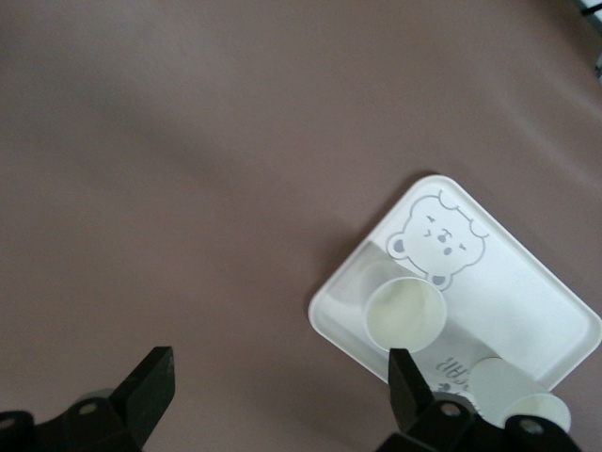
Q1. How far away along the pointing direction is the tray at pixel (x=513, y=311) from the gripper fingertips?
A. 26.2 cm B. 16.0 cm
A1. A

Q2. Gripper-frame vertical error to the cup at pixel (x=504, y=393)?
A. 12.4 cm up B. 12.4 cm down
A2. B

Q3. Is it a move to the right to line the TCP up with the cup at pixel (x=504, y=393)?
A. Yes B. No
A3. A

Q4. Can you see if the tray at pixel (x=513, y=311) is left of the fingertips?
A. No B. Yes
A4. A

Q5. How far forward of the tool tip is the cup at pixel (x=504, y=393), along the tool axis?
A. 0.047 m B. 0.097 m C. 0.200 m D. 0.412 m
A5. C

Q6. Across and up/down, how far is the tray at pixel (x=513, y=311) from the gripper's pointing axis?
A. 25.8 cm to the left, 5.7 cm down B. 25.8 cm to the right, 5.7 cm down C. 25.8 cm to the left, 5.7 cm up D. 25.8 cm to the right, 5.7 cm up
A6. B

